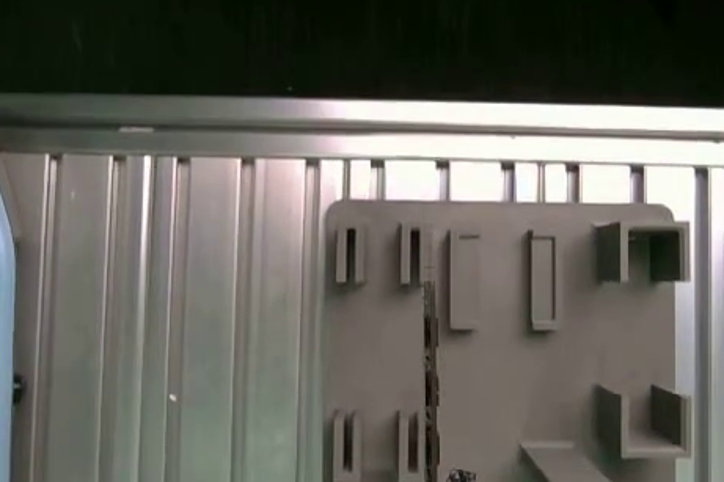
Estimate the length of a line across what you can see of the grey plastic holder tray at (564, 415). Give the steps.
Actual size ~ 19.7 cm
Opposite edges: (325, 387), (673, 391)
Apparent size = sqrt((673 - 325)**2 + (391 - 387)**2) = 348 px
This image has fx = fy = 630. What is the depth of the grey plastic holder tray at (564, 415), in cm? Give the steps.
Distance from the camera = focal length * actual size / apparent size = 630 * 19.7 / 348 = 35.7 cm
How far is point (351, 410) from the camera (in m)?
0.36
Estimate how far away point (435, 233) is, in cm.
36.8
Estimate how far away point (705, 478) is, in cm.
36.9
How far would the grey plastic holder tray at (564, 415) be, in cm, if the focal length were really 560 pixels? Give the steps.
Distance from the camera = focal length * actual size / apparent size = 560 * 19.7 / 348 = 31.7 cm
